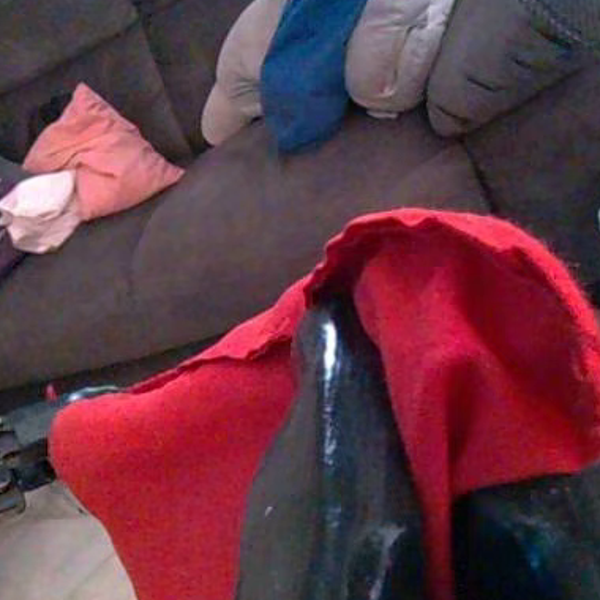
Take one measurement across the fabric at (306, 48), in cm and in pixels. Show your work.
Real span ≈ 12.8 cm
Endpoints: (273, 38), (344, 60)
Apparent span = sqrt((344 - 273)^2 + (60 - 38)^2) = 74 px
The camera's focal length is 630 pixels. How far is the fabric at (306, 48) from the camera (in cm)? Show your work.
Depth = focal length * real span / apparent span = 630 * 12.8 / 74 = 109.0 cm
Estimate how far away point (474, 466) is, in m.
0.061
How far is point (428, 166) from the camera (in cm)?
99.4
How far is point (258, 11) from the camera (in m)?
1.272
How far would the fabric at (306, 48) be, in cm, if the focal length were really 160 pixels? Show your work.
Depth = focal length * real span / apparent span = 160 * 12.8 / 74 = 27.7 cm
